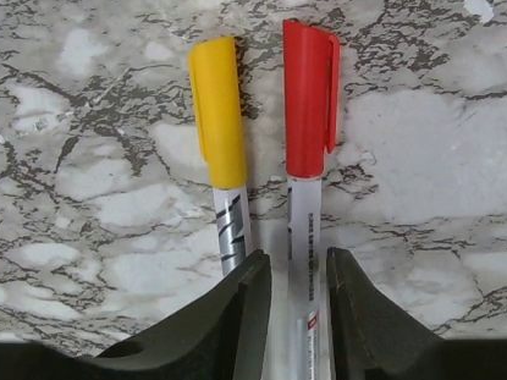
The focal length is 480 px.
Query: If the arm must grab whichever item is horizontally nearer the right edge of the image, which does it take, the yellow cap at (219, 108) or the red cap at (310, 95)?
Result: the red cap
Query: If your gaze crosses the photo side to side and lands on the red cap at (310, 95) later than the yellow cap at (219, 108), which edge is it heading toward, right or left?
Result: right
